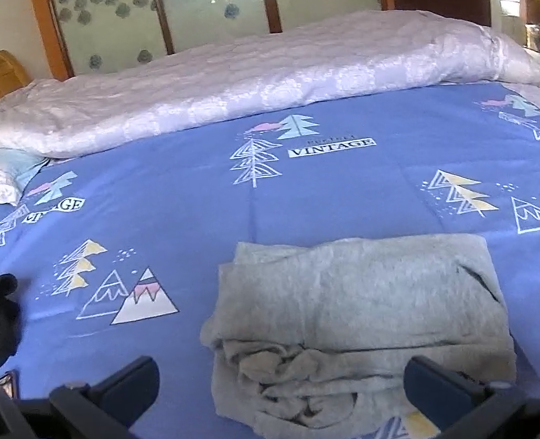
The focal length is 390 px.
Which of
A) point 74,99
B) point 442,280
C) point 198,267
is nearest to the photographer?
point 442,280

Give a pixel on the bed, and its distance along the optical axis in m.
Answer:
(330, 182), 0.634 m

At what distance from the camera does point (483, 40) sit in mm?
932

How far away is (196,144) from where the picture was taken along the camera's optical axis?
2.916 feet

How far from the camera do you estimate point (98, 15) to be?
77.25 inches

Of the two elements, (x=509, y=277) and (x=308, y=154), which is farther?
(x=308, y=154)

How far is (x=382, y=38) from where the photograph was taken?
115.2cm

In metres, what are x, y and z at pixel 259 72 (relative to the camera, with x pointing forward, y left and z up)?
(1.076, 0.033, 0.425)

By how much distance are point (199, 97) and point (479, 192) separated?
746 millimetres

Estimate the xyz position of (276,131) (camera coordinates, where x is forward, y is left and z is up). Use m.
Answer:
(0.858, -0.014, 0.195)

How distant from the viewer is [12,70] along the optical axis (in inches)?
59.94

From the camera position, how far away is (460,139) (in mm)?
697

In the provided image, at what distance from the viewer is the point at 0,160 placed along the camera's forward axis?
0.934 m

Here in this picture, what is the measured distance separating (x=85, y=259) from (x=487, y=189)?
643 mm

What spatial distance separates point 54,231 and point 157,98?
1.828 ft

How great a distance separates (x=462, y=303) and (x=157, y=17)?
2.302 m

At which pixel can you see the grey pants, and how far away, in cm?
[356, 323], 30.3 cm

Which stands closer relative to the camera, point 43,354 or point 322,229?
point 43,354

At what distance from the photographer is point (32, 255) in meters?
0.627
